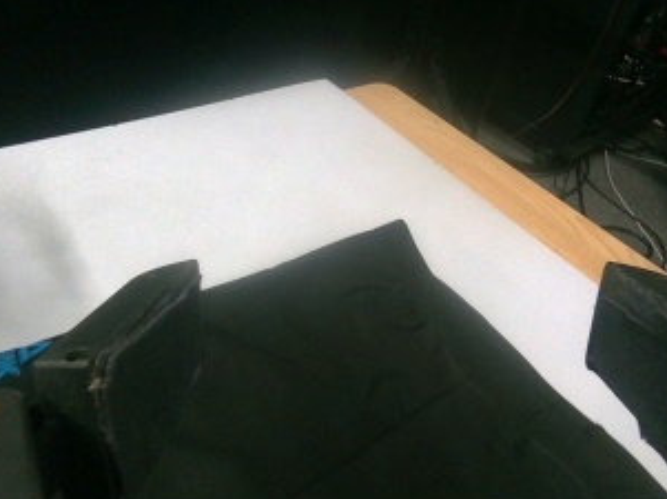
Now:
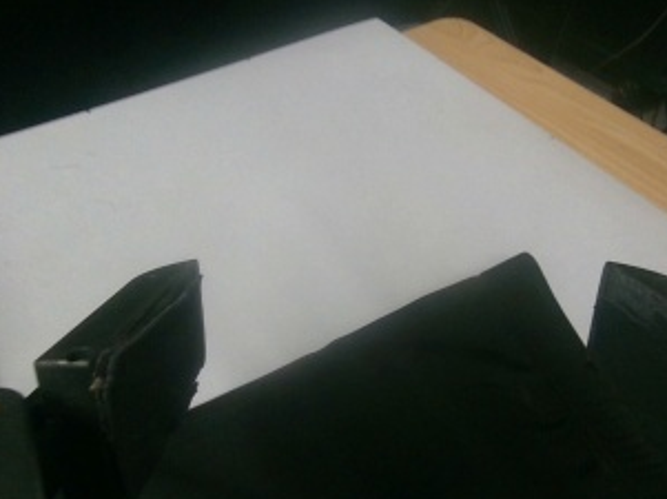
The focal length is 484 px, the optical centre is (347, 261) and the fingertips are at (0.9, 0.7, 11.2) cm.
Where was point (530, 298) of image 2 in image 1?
[400, 247]
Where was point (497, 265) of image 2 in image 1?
[379, 226]
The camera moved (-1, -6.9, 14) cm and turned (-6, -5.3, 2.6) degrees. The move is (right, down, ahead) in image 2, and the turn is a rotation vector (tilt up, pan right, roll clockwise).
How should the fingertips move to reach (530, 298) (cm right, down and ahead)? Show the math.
In image 1: (400, 247)
Lens distortion: small
With the camera's turn undone = (400, 247) rotated by (6, 5.3, -2.6) degrees = (445, 192)
Shift in y = 192 − 298 = -106 px
Pixels from centre = 192 − 261 = -69 px
Depth = (focal length × move down − pixels from centre × move ahead) / shift = (484 × (-6.9) − (-69) × 14) / (-106) = (-3339.6 − (-966)) / (-106) = -2373.6 / (-106) = 22.4 cm
Right of the camera = (x − centre x) × depth / focal length = (530 − 347) × 22.4 / 484 = 8.5 cm
Down from the camera = (y − centre y) × depth / focal length = (298 − 261) × 22.4 / 484 = 1.7 cm
From the fingertips = (right, down, depth) − fingertips = (8.5, 1.7, 22.4) − (0.9, 0.7, 11.2) = (7.6, 1.0, 11.2) cm
Between the fingers? no
